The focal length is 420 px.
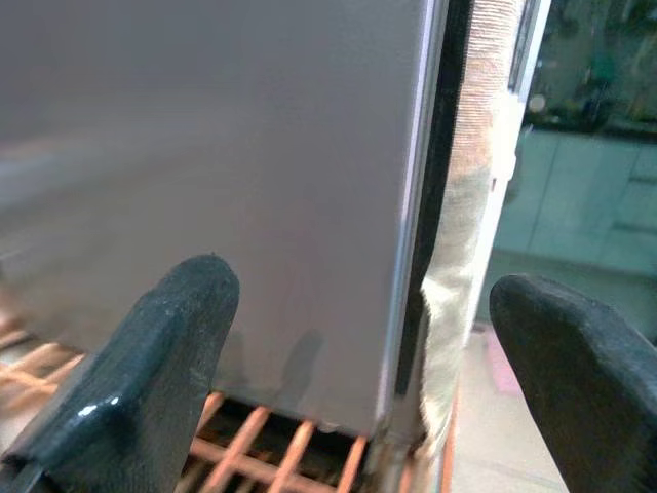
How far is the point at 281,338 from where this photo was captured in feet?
1.09

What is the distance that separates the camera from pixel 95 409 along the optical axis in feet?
0.18

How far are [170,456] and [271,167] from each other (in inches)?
8.62

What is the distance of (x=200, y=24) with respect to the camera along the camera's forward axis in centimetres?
24.4

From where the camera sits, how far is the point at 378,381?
1.047 ft

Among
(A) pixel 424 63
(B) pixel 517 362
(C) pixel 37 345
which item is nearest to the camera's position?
(B) pixel 517 362

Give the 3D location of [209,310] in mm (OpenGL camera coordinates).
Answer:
(-23, -12, -80)

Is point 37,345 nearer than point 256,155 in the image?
No

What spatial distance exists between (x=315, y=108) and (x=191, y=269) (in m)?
0.18

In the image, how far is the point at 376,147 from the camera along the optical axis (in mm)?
244

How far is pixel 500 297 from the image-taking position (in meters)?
0.10

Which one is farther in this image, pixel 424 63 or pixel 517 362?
pixel 424 63

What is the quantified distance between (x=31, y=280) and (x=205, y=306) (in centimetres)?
42.3

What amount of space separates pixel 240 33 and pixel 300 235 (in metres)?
0.13

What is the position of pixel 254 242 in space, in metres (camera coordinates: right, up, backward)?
(-0.055, 0.004, -0.300)

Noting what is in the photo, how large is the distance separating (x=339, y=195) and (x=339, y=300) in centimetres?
7.9

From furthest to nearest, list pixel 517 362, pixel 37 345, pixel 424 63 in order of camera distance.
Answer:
pixel 37 345 → pixel 424 63 → pixel 517 362

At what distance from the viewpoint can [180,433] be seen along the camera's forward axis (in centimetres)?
7.1

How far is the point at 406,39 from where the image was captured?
217 mm

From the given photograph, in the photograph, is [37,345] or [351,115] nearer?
[351,115]

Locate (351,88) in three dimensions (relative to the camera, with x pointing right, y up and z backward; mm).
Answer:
(12, 90, -234)

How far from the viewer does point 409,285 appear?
276 mm

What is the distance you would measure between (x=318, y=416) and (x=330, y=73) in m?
0.27
